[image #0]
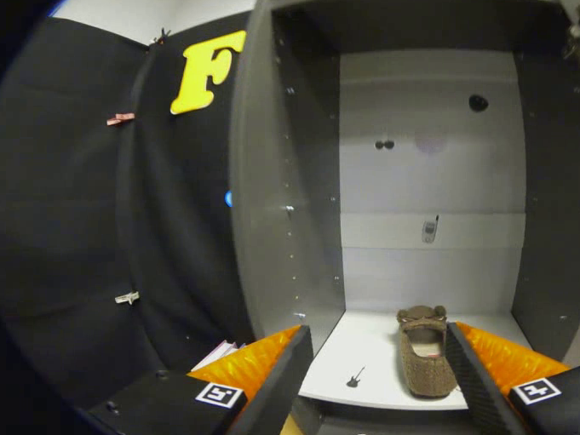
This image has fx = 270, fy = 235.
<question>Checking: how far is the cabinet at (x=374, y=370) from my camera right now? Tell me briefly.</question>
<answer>The camera is 12.5 inches from the cabinet at (x=374, y=370).</answer>
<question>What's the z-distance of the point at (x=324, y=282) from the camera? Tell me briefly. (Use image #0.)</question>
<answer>About 17.8 inches.</answer>
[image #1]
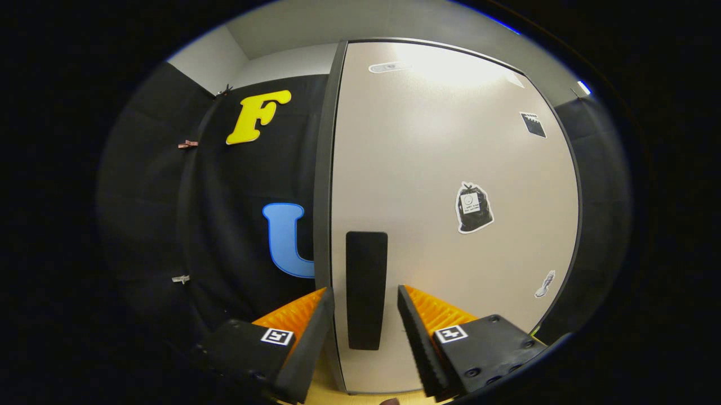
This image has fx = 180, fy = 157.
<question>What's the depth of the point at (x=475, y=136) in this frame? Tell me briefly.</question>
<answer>About 7.1 inches from the camera.</answer>
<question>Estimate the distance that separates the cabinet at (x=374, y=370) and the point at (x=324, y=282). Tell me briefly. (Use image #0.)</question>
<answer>That's roughly 7.4 inches.</answer>
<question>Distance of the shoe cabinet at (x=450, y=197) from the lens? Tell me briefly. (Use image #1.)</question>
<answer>Roughly 8.0 inches.</answer>
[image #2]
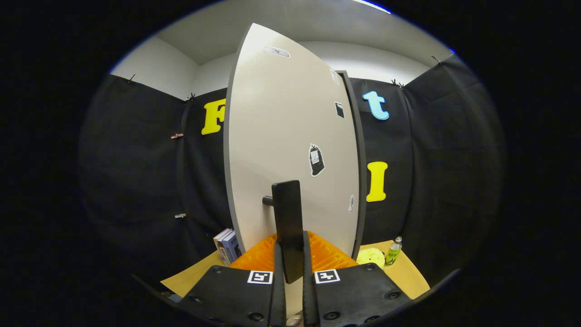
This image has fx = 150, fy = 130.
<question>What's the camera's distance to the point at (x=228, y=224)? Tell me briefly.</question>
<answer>Roughly 35.4 inches from the viewpoint.</answer>
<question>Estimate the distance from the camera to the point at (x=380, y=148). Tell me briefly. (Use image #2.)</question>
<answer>About 37.0 inches.</answer>
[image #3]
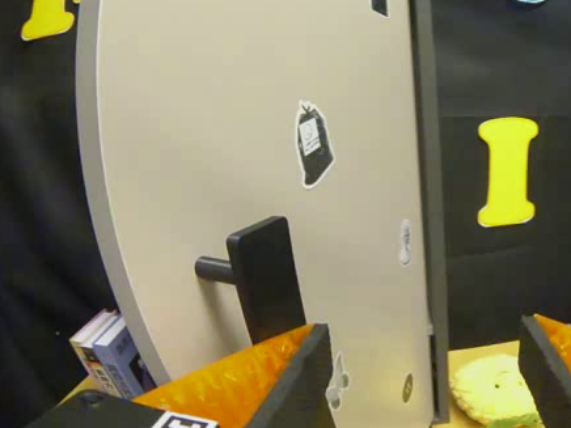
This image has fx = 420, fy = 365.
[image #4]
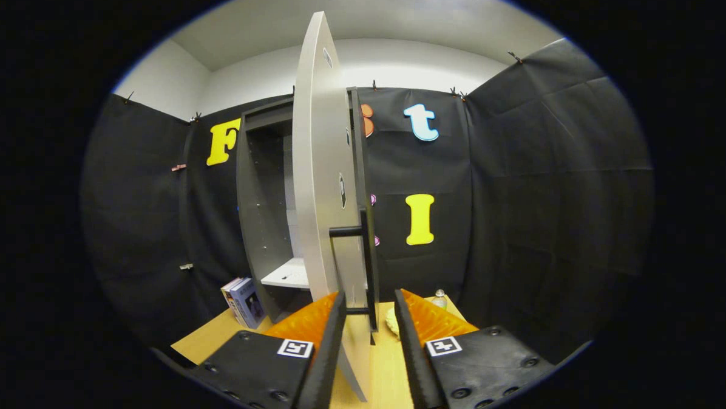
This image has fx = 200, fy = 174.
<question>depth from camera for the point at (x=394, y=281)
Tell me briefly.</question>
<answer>I'd say 42.4 inches.</answer>
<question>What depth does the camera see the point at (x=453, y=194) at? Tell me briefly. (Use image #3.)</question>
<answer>39.8 inches.</answer>
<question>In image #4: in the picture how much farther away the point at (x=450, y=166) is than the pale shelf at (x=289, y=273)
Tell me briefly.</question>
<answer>The point at (x=450, y=166) is farther by 18.9 inches.</answer>
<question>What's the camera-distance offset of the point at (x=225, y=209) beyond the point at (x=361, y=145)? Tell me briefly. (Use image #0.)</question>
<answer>Close to 11.0 inches.</answer>
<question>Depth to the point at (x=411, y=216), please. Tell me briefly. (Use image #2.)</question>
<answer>32.4 inches.</answer>
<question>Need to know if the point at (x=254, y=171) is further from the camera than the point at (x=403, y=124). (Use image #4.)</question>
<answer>no</answer>
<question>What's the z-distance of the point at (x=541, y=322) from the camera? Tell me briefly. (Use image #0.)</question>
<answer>Roughly 10.1 inches.</answer>
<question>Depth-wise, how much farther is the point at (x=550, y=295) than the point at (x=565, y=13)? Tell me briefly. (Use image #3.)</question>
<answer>Depth difference is 9.3 inches.</answer>
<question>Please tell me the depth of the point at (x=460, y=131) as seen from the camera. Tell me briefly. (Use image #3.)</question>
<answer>Around 38.0 inches.</answer>
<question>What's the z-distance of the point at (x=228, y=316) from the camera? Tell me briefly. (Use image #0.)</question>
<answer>32.2 inches from the camera.</answer>
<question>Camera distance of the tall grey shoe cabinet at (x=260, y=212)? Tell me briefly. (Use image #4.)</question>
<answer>The depth is 23.9 inches.</answer>
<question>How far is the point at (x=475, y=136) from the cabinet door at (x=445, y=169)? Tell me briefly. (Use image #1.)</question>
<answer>I get 2.6 inches.</answer>
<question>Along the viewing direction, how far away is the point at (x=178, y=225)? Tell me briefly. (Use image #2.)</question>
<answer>It's roughly 29.5 inches from the lens.</answer>
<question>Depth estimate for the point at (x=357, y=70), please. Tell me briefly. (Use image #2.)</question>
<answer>That's 38.6 inches.</answer>
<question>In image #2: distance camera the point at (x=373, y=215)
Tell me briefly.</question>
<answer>Approximately 36.7 inches.</answer>
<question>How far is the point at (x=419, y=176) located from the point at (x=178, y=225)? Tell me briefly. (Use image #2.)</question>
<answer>I'd say 74.9 inches.</answer>
